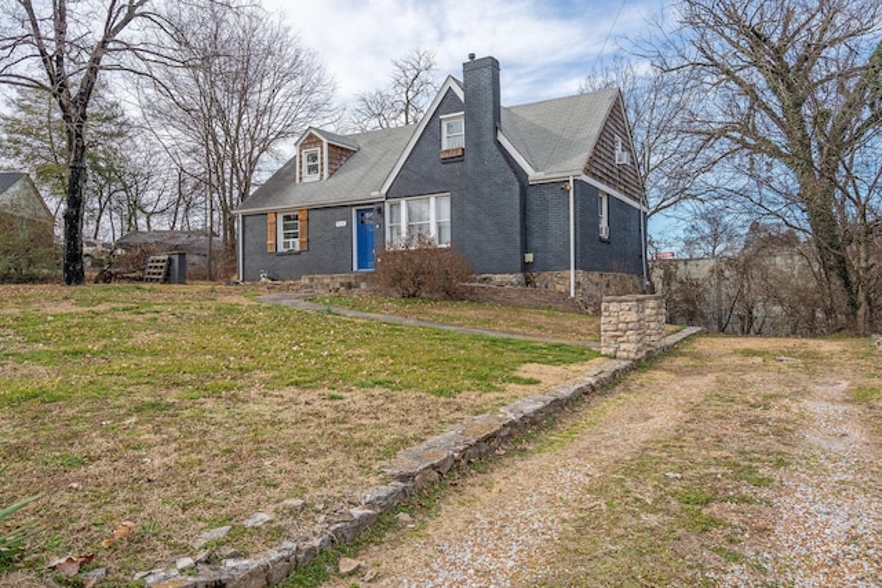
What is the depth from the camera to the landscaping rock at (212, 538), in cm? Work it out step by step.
Edge pixels: (192, 544), (232, 526)
True size across the line of sight ≈ 20.8 cm
Size in pixels = √((232 - 192)² + (544 - 526)²) = 44 px
Focal length ≈ 560 px
Depth = focal length · true size / size in pixels = 560 · 20.8 / 44 = 264.7 cm
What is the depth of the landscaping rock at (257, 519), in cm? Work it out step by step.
Edge pixels: (245, 526), (270, 514)
True size across the line of sight ≈ 14.2 cm
Size in pixels = √((270 - 245)² + (526 - 514)²) = 28 px
Depth = focal length · true size / size in pixels = 560 · 14.2 / 28 = 284.0 cm
